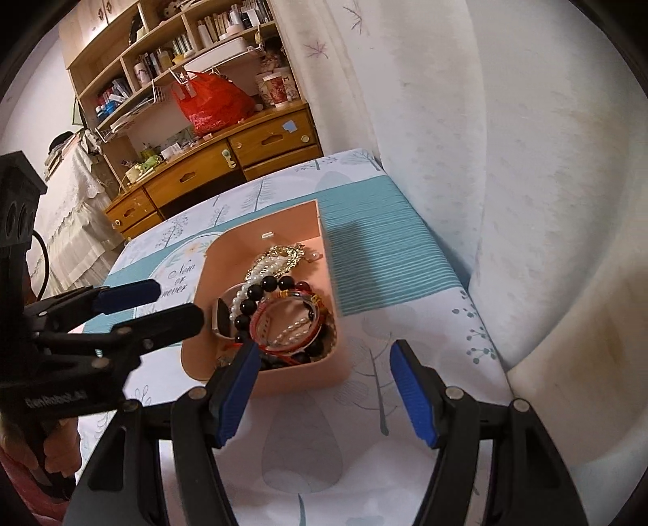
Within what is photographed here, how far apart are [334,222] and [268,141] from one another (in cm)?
77.9

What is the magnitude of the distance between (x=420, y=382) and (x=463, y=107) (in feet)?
0.692

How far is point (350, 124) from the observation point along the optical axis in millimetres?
550

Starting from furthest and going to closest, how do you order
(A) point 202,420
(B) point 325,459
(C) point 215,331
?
(C) point 215,331
(B) point 325,459
(A) point 202,420

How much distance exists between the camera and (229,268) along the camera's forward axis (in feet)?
0.886

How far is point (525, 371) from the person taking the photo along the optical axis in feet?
0.380

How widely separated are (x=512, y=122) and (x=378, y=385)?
0.187m

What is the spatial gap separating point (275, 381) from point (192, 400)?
8.7 centimetres

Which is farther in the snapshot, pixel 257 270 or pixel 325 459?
pixel 257 270

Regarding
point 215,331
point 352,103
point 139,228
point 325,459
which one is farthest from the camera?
point 139,228

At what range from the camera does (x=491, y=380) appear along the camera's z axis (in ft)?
0.441

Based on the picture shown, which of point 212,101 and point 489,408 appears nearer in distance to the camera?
point 489,408

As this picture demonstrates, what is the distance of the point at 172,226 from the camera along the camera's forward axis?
18.38 inches

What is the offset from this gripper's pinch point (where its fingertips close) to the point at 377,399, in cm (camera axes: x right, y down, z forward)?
(3.4, 4.6, 2.4)

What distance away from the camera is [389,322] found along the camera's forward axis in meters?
0.191

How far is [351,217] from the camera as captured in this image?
297mm

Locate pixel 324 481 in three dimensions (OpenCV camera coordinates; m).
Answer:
(-0.001, 0.133, 0.122)

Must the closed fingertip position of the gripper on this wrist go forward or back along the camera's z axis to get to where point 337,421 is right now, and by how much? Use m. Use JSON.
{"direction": "forward", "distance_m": 0.021}

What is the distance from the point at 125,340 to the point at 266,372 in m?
0.084

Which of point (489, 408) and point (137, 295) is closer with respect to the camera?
point (489, 408)

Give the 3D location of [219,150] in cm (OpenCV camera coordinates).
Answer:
(-43.4, -52.8, 85.3)

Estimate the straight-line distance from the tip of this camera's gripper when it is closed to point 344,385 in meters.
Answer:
0.057

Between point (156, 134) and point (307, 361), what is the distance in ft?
5.648

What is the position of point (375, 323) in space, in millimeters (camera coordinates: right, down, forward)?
(40, 36, 194)

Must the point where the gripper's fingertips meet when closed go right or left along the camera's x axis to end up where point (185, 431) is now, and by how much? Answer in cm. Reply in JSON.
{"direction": "left", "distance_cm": 4.3}

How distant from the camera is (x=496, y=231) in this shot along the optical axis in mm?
131

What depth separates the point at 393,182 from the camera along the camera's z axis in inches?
12.99
